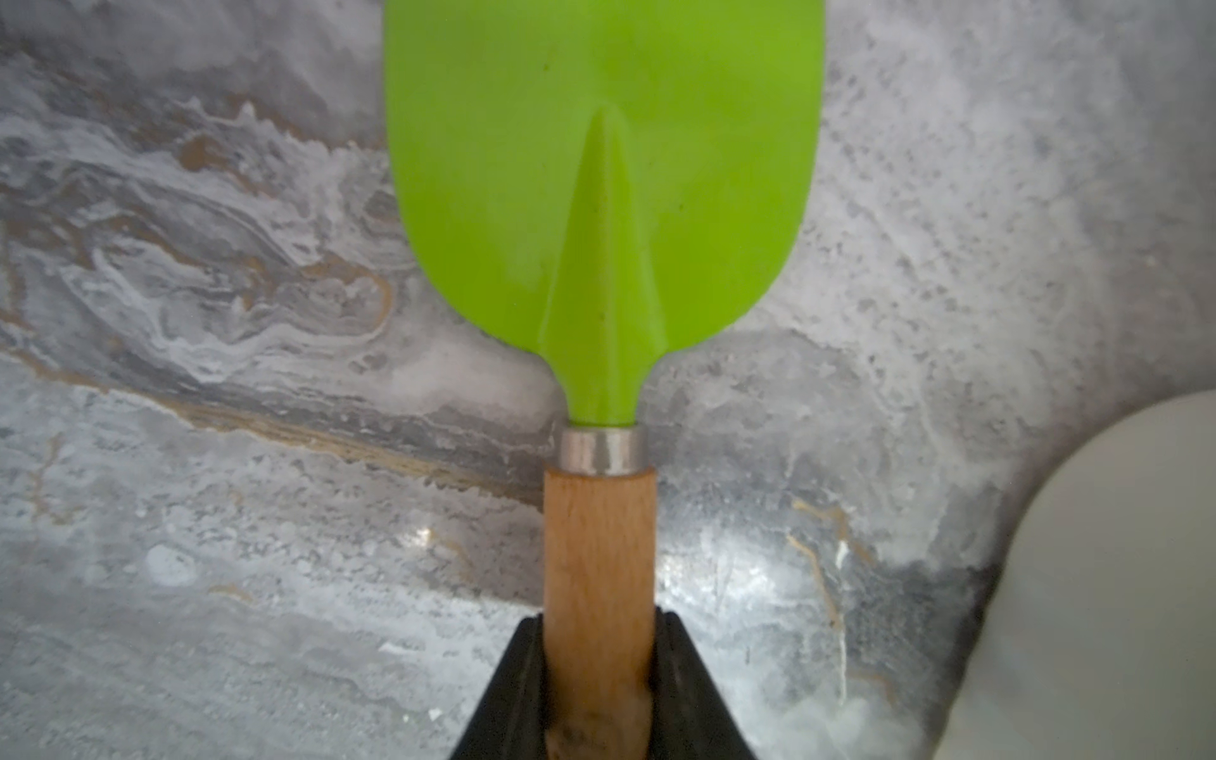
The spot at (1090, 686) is 3.1 cm above the counter.
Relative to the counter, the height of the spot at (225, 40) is 0.0 cm.
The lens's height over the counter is 8.7 cm.
